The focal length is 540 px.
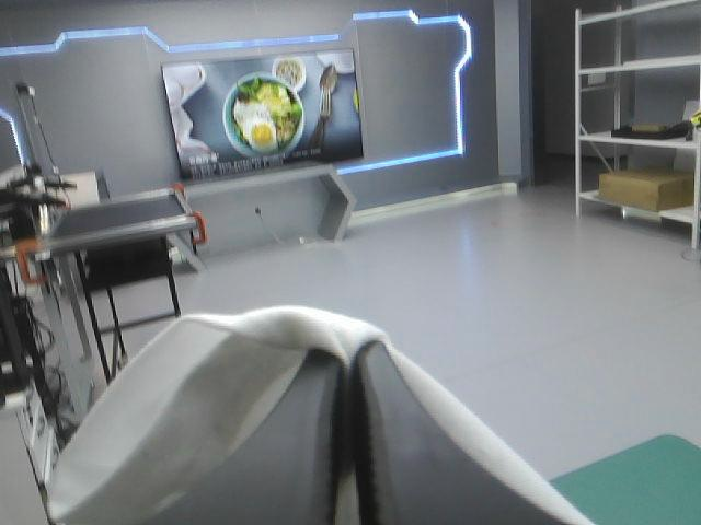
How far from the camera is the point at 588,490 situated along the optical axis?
853 millimetres

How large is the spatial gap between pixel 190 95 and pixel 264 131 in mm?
594

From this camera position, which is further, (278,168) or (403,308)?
(278,168)

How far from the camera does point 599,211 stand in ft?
14.782

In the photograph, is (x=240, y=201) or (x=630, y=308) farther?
(x=240, y=201)

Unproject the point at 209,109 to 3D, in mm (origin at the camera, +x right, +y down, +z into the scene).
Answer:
(-1011, -935, 4030)

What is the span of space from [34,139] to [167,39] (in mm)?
1169

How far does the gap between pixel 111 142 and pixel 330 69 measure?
1.742 metres

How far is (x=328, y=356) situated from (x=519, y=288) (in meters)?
3.217

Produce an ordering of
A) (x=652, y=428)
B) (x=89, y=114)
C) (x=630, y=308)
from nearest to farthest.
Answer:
(x=652, y=428) → (x=630, y=308) → (x=89, y=114)

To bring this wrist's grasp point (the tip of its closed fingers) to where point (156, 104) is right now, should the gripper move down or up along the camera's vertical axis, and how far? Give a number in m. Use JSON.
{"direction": "up", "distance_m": 1.009}

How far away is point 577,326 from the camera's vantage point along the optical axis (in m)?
2.611

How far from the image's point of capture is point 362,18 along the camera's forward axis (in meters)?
4.429

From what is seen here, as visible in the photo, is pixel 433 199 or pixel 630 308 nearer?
pixel 630 308

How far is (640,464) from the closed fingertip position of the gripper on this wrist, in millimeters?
978

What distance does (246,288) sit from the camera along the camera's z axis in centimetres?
370.7

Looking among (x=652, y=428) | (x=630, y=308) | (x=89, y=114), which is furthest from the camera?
(x=89, y=114)

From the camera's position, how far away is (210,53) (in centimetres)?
408.8

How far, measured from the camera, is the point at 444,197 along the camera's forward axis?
5.080 metres

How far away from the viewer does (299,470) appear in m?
0.069

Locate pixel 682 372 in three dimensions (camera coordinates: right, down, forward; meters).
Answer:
(1.315, 0.536, 2.138)

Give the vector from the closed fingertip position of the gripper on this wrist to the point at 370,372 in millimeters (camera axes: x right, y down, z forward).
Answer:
(3, -7, -21)

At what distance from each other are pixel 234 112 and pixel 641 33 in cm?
331.3

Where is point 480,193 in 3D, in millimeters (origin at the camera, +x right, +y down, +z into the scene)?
(1293, -412, 5227)

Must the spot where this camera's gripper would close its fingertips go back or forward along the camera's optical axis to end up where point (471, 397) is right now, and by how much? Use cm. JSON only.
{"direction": "forward", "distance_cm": 201.0}

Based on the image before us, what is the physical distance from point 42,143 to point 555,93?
458.0 centimetres

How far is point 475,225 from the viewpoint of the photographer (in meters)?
4.537
